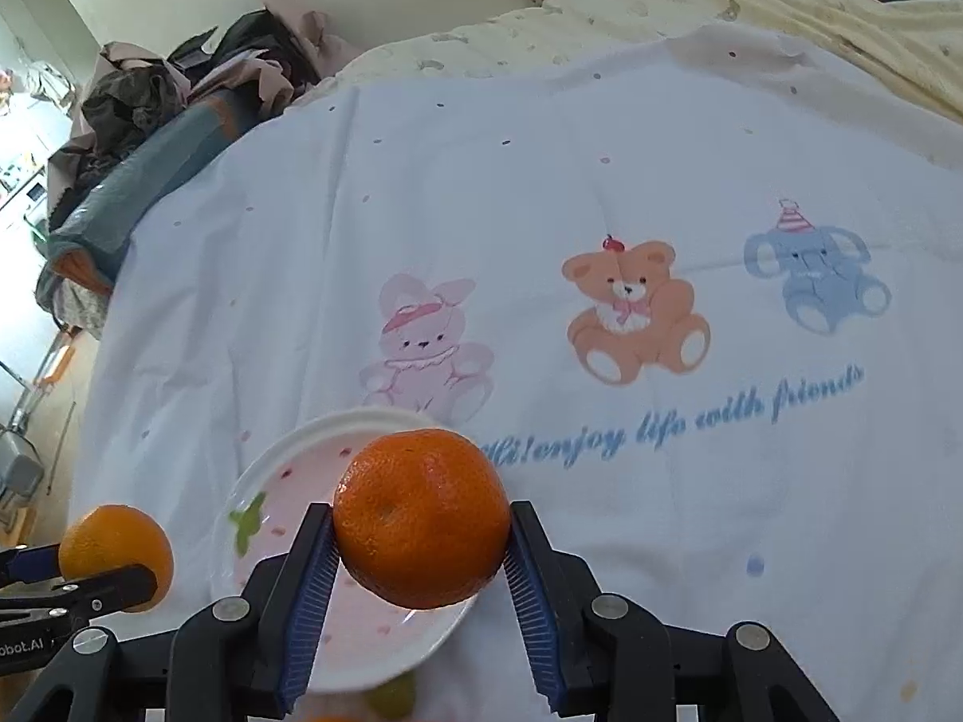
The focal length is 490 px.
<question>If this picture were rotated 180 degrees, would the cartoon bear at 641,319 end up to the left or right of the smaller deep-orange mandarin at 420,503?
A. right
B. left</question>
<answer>B.</answer>
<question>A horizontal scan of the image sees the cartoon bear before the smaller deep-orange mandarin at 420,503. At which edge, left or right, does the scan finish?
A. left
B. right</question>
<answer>A.</answer>
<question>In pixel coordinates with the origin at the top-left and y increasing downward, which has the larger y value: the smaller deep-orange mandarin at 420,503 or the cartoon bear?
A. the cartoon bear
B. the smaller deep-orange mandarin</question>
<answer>B.</answer>
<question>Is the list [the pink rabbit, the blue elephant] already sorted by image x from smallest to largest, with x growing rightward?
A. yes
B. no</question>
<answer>A.</answer>
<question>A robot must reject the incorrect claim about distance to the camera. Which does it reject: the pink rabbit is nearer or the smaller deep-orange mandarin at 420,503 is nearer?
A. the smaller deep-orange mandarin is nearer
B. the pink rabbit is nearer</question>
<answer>B.</answer>
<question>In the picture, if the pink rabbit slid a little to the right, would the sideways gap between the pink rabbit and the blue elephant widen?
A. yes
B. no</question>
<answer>B.</answer>
